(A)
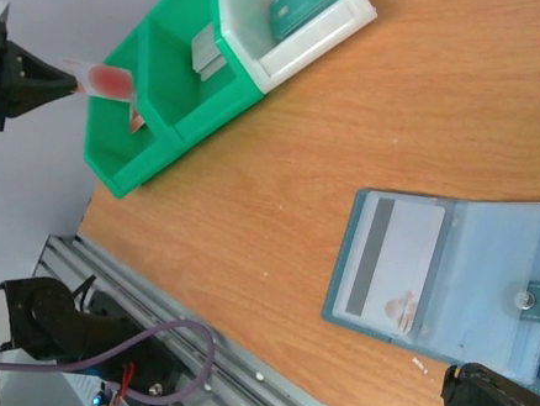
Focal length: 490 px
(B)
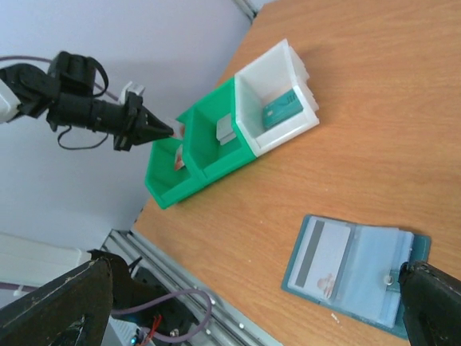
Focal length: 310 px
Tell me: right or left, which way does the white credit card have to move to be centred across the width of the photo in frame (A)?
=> left
